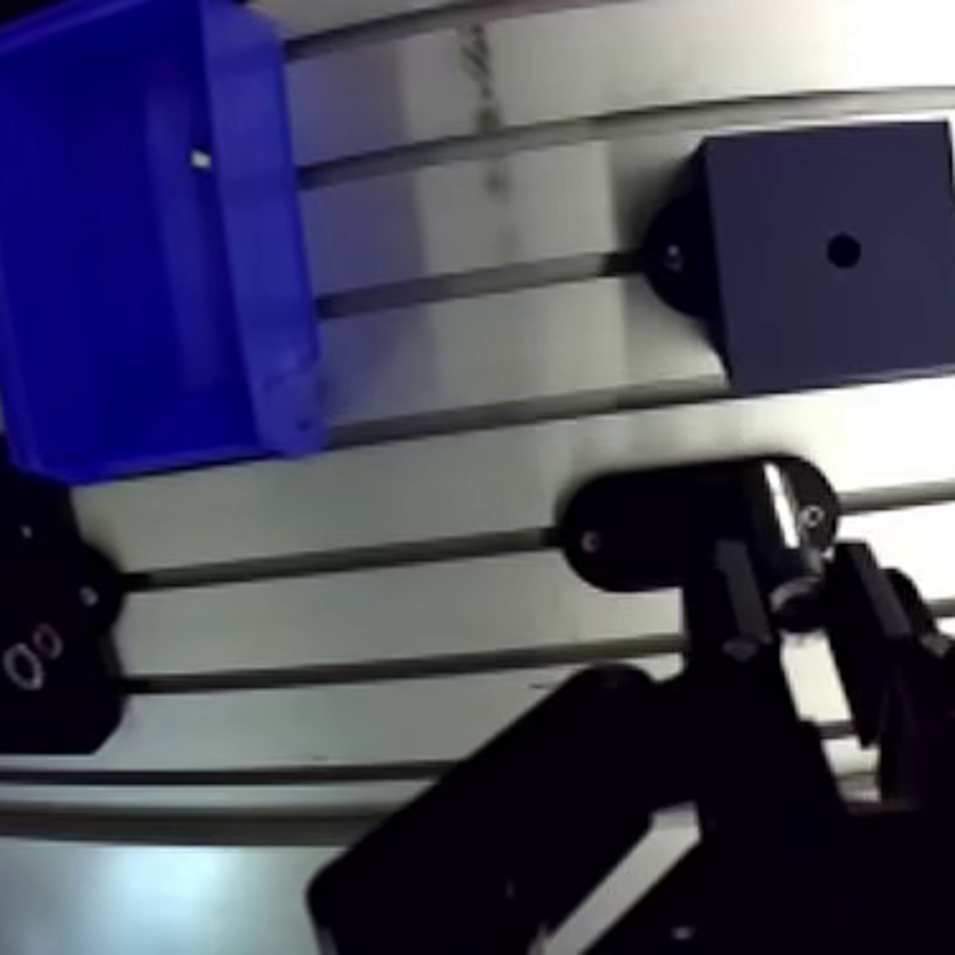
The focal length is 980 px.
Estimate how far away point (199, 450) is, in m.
0.330
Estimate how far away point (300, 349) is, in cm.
32.8
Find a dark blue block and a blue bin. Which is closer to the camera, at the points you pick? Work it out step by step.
Dark blue block: at (839, 219), depth ~ 27.0 cm
Blue bin: at (128, 171), depth ~ 33.2 cm
Depths: 27.0 < 33.2
Answer: dark blue block
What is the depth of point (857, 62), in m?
0.320
